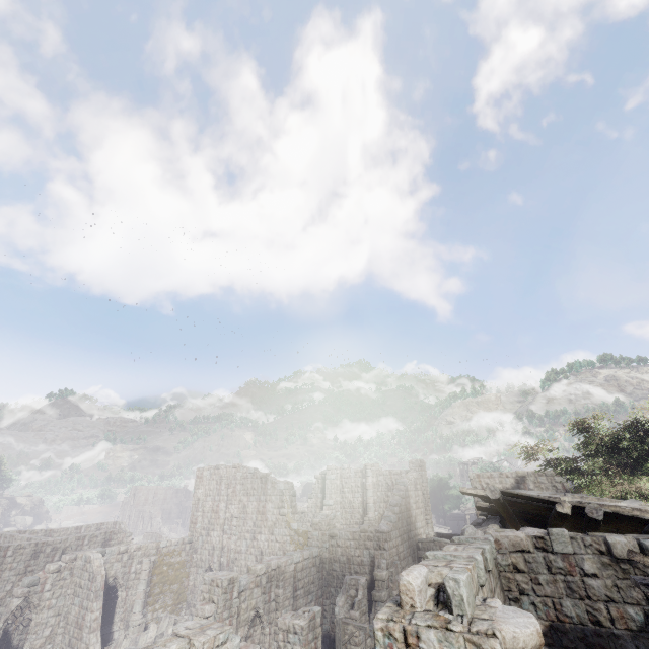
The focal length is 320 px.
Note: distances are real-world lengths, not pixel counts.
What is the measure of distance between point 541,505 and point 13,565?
33.2 metres

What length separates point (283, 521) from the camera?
2653 centimetres

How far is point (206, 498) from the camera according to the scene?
104ft

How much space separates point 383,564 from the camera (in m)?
20.9

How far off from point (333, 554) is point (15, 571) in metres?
22.3

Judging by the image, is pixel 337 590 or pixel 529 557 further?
pixel 337 590

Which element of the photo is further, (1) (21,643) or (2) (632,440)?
(1) (21,643)

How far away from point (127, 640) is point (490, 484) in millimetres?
26195

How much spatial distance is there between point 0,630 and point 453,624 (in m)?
29.6

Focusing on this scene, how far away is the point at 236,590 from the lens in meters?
16.5

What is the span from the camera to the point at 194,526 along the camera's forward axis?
30.9m

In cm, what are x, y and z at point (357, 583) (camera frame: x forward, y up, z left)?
(1778, -1420, -181)

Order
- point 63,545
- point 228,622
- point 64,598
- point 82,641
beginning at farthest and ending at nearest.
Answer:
1. point 63,545
2. point 64,598
3. point 82,641
4. point 228,622

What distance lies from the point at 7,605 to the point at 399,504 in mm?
25997

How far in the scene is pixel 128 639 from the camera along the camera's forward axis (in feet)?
67.8

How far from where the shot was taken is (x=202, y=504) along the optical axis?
31.6 meters

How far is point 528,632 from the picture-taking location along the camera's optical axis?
132 inches

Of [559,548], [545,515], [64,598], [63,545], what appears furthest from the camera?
[63,545]

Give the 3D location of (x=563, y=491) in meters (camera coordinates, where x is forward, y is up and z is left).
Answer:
(21.56, -11.08, -15.87)

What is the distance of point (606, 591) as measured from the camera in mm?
6887

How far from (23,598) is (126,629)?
25.7 ft

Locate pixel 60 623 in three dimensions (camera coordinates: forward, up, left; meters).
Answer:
(21.11, -19.43, 17.18)

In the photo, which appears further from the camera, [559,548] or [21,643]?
[21,643]
